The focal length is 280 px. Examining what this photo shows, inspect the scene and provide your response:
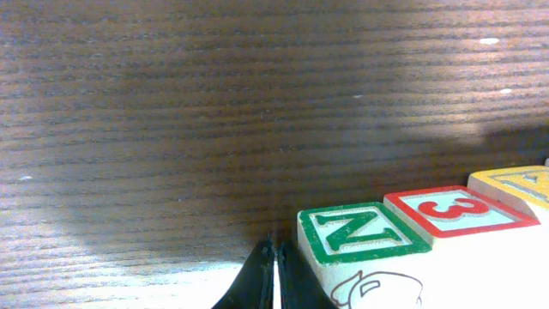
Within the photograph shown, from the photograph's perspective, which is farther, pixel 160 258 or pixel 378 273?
pixel 160 258

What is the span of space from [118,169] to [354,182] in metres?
0.074

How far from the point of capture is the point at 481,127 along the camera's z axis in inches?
3.69

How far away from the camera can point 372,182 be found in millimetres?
94

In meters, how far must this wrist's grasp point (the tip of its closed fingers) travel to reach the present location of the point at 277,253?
0.001

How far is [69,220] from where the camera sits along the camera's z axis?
0.085 meters

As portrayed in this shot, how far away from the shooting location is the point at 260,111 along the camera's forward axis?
3.28 inches

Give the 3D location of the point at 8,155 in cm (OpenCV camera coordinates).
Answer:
(-7.6, 0.0, 7.8)

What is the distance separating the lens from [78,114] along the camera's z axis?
3.06 inches

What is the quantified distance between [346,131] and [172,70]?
0.179 ft

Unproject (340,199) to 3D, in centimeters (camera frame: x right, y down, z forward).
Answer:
(2.1, 1.5, 9.4)

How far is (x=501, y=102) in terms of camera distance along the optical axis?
92 mm

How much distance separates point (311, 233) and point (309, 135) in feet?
0.097

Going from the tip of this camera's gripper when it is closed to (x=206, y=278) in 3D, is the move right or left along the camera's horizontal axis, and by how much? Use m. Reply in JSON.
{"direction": "left", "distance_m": 0.023}

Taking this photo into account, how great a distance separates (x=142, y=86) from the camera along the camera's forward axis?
0.078m

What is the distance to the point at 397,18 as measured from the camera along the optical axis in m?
0.081

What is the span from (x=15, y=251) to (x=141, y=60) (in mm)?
72

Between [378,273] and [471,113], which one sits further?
[471,113]

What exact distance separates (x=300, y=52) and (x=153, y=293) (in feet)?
0.305

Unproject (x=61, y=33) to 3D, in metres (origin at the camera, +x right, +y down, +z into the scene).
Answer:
(-0.056, -0.032, 0.072)

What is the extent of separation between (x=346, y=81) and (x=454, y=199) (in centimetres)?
5.1

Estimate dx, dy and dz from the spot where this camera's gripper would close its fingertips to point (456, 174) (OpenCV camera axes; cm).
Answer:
(6.4, -2.7, 0.2)

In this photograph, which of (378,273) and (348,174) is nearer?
(378,273)

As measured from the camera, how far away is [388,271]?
0.230ft
